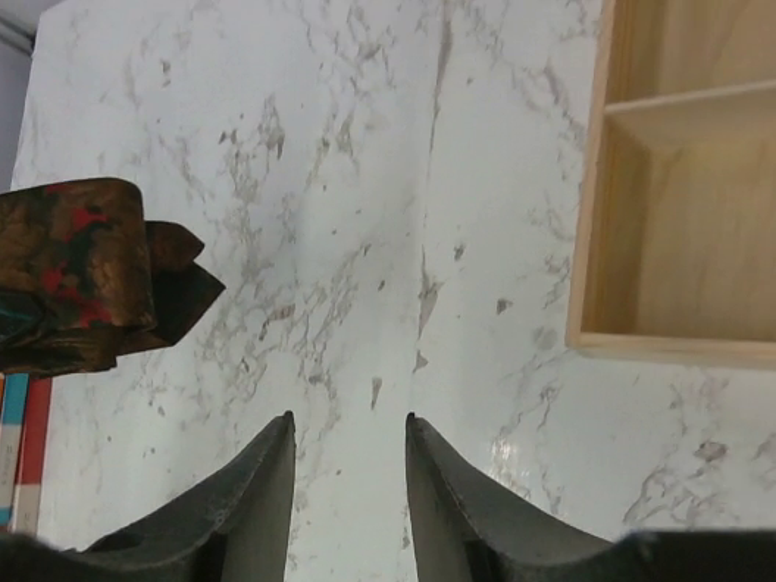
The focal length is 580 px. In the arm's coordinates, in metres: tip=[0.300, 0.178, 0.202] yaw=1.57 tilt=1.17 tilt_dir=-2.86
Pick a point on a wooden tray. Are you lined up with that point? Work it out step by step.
Wooden tray: pixel (703, 250)
Where the gripper would land, going straight down: (554, 454)
Error right in the image: about 0.081 m
Error up in the image: about 0.094 m
Image right, in the arm's axes = (cos(yaw), sin(yaw)) = (cos(1.57), sin(1.57)) = (0.001, 1.000)
Image up, in the arm's axes = (-sin(yaw), cos(yaw)) = (-1.000, 0.001)
Move = error right * image right + error up * image up = 0.081 * (0.001, 1.000) + 0.094 * (-1.000, 0.001) = (-0.094, 0.081) m
Target = tip + move = (0.300, 0.178) + (-0.094, 0.081) = (0.206, 0.259) m
Distance to move = sqrt((-0.094)^2 + 0.081^2) = 0.124 m
Lined up (within 0.02 m)? 0.124 >= 0.02, so no
